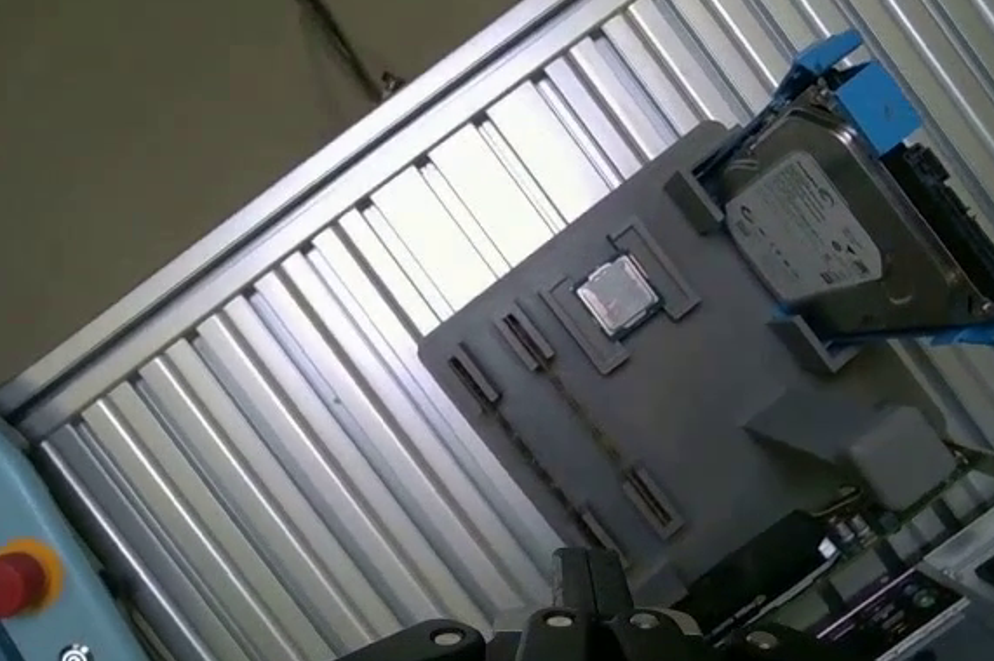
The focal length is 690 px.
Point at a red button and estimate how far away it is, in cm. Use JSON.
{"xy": [7, 587], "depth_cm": 31.7}
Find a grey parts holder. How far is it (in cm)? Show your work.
Pixel: (676, 423)
Opposite edges: (528, 492), (776, 306)
Size in pixels = sqrt((776 - 528)^2 + (492 - 306)^2) = 310 px
True size ≈ 16.7 cm
Distance from the camera = focal length * true size / size in pixels = 690 * 16.7 / 310 = 37.2 cm
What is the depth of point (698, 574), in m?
0.372
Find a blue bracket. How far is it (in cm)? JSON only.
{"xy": [878, 106], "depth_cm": 21.7}
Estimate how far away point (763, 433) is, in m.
0.345
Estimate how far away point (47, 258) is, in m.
1.151
